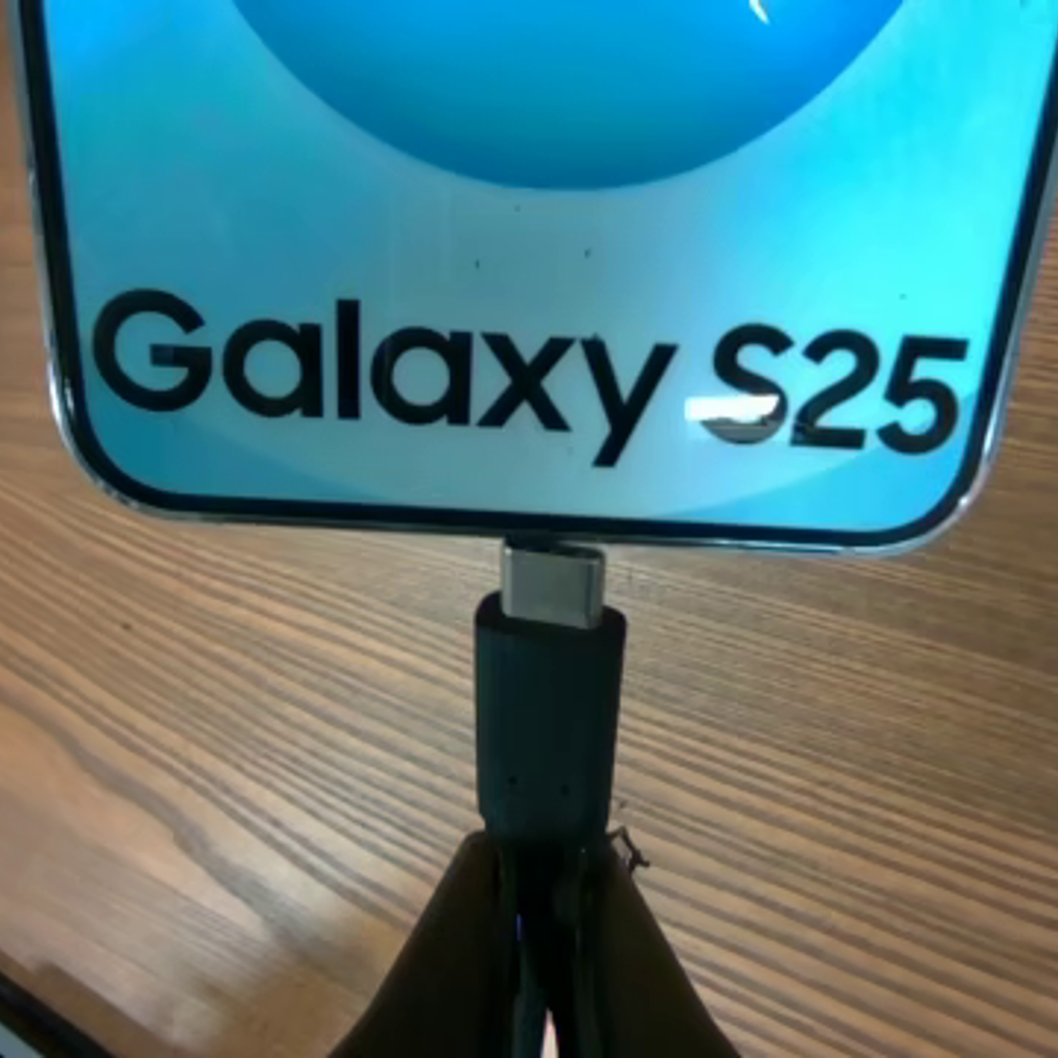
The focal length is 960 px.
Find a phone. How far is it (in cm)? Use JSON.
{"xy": [533, 265], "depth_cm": 6.5}
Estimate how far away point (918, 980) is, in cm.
27.8
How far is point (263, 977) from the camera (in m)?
0.388
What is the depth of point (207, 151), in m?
0.062
